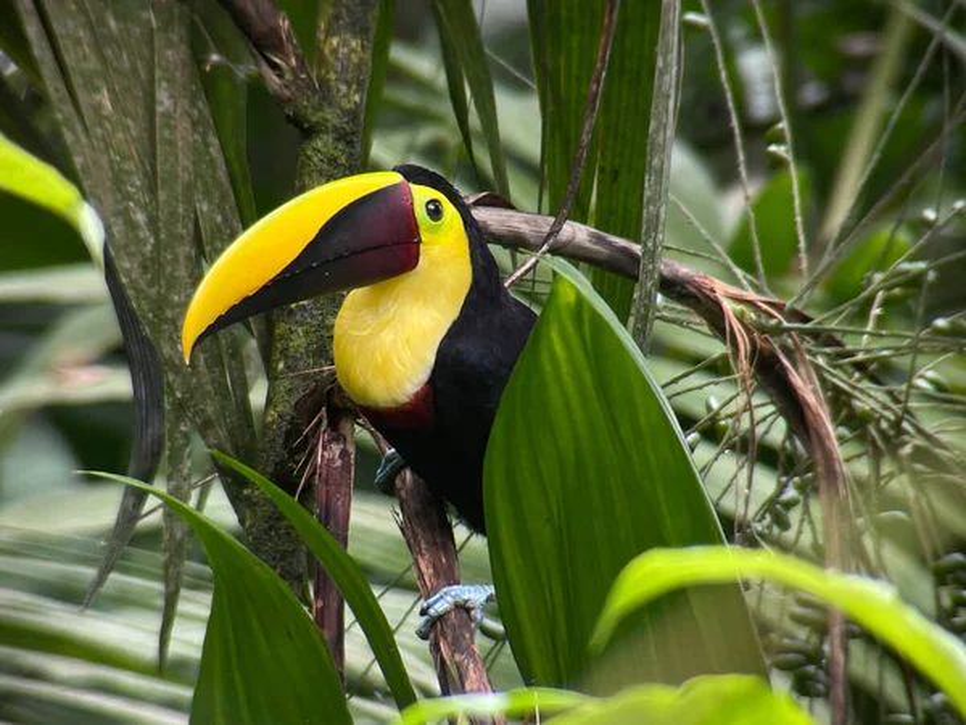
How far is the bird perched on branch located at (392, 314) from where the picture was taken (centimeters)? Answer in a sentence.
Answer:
The bird perched on branch located at (392, 314) has a depth from the camera of 131.2 centimeters.
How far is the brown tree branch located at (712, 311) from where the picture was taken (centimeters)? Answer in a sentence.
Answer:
The brown tree branch located at (712, 311) has a depth from the camera of 116.1 centimeters.
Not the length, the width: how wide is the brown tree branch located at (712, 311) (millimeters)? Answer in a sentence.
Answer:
For the brown tree branch located at (712, 311), the width is 27 millimeters.
